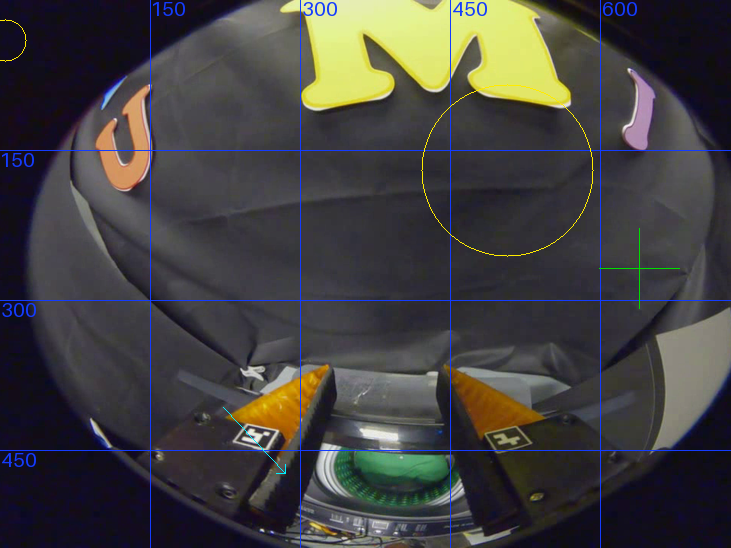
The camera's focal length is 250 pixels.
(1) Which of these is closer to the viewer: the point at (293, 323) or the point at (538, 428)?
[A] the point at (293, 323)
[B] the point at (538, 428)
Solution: B
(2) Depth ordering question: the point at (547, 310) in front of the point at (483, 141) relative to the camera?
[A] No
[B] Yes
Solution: A
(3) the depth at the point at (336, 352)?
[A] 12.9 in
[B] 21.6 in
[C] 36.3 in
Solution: C
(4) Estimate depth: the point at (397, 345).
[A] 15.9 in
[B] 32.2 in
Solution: B
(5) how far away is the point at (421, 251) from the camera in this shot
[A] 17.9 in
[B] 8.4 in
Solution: A
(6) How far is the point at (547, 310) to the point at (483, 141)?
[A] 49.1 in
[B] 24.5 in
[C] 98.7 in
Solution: B
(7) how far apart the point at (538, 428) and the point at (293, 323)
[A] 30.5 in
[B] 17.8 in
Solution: A
